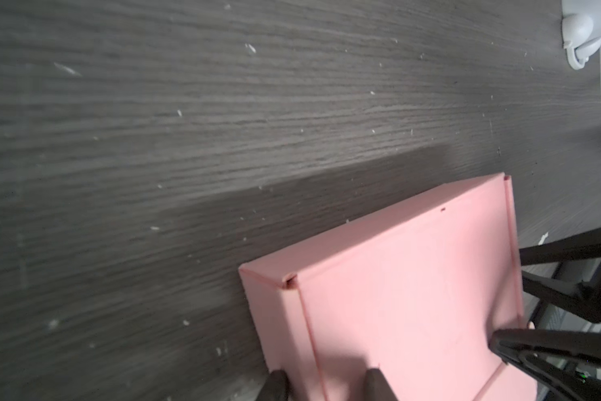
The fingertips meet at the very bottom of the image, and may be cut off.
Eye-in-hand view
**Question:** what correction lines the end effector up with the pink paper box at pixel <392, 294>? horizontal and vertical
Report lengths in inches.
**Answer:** 1.1 in right, 0.9 in up

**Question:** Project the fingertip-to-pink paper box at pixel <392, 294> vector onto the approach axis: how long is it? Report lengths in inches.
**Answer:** 0.8 in

